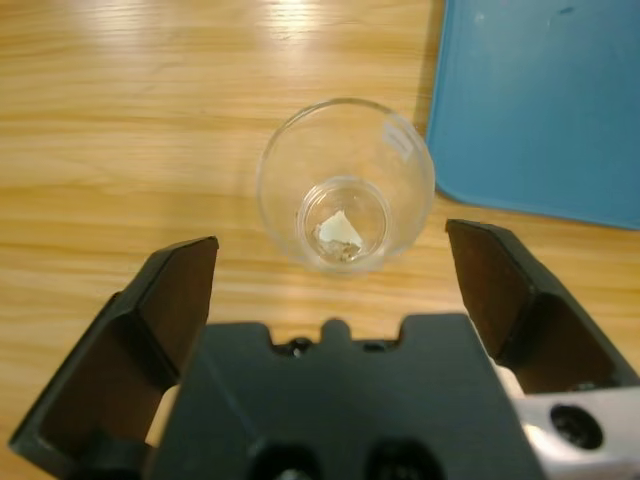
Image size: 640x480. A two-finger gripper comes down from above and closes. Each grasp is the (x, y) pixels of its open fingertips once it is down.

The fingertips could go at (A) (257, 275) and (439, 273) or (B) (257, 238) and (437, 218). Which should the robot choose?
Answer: B

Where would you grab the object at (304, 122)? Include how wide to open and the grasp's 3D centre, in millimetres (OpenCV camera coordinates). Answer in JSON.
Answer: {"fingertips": [[251, 202], [438, 191]], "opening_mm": 90, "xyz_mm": [8, -30, 143]}

